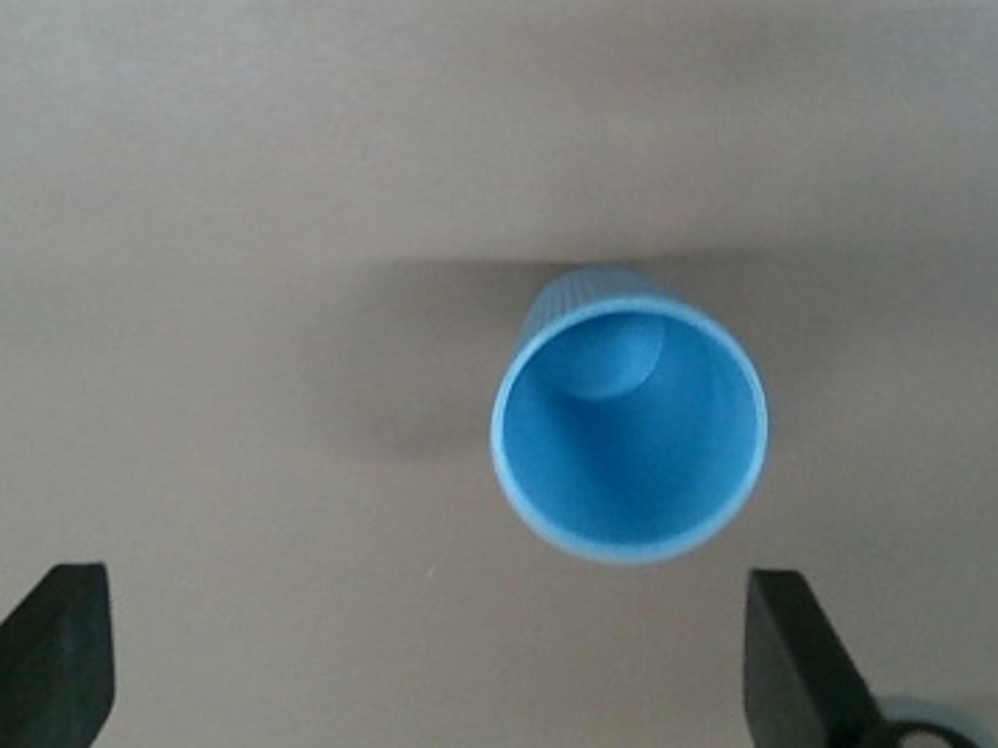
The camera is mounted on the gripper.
In the approach direction, what's the distance between the fingertips and the cup? Tell me briefly.

The cup is 252 mm ahead.

On which side, left or right, of the fingers is the cup? Tell me briefly.

My answer: right.

